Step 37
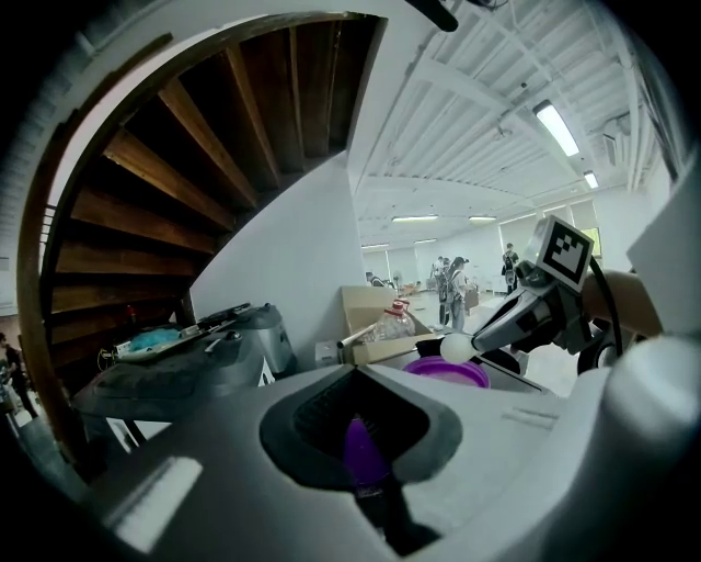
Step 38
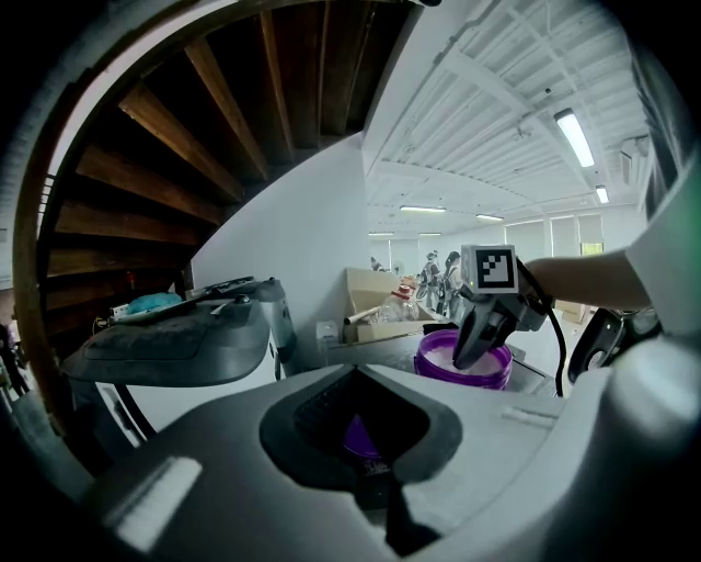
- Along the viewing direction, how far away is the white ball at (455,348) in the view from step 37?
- approx. 20.2 centimetres
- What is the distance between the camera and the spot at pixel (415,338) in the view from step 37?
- approx. 87.0 centimetres
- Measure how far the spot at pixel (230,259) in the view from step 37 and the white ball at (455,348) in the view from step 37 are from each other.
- approx. 163.3 centimetres
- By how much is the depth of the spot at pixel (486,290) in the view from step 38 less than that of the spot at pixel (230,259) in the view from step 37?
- 108.4 centimetres
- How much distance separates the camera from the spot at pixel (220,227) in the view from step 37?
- approx. 105.7 centimetres
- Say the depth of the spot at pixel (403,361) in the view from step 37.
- approx. 60.1 centimetres
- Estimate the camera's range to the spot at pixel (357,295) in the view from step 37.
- approx. 147.9 centimetres
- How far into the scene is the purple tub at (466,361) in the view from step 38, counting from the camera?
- approx. 20.9 centimetres
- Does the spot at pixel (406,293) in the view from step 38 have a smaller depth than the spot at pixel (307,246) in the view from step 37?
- yes
